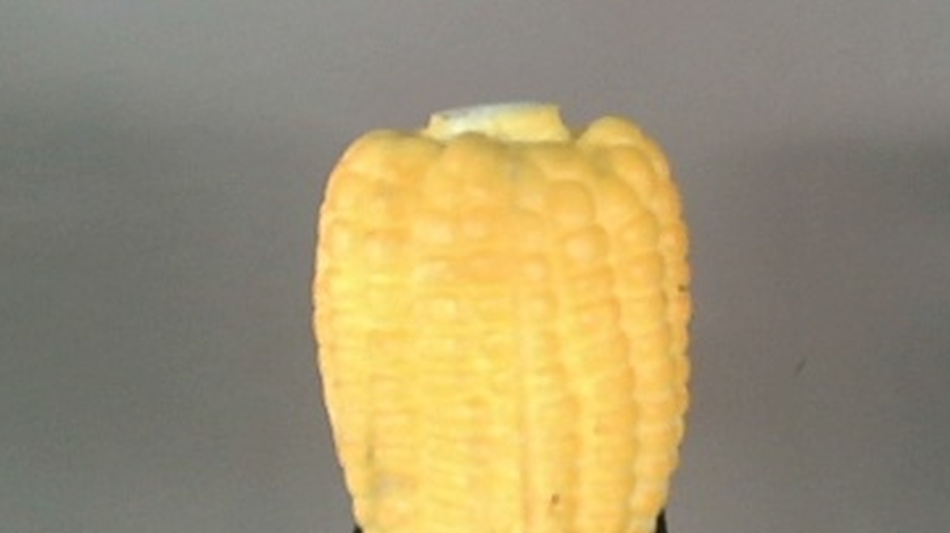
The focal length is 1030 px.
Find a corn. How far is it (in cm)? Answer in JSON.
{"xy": [505, 251], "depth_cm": 12.4}
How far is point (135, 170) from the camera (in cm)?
36.8
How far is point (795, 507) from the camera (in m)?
0.374
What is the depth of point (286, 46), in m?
0.353
